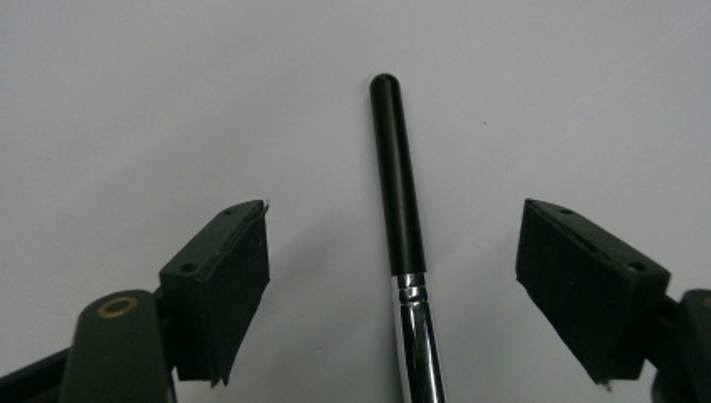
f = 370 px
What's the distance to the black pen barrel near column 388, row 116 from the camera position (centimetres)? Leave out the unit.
13.3
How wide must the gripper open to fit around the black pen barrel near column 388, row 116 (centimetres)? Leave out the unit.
1.1
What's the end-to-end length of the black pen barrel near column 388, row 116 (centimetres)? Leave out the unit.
7.4
